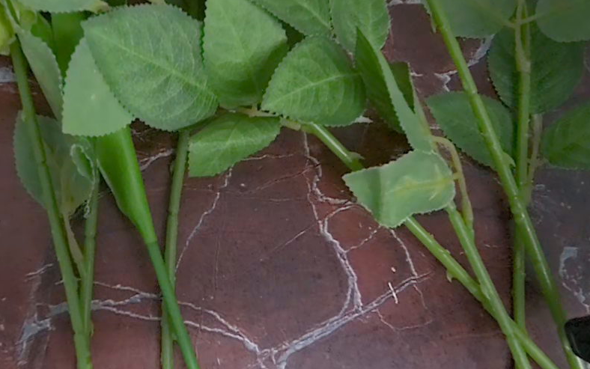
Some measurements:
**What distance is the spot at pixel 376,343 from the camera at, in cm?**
24.9 centimetres.

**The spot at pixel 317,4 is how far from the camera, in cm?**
21.9 centimetres.

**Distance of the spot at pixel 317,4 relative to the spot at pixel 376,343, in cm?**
14.4 centimetres.

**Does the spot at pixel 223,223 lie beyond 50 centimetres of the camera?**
No.

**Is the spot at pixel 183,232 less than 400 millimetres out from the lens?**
Yes.

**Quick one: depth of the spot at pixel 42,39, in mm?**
168 millimetres.

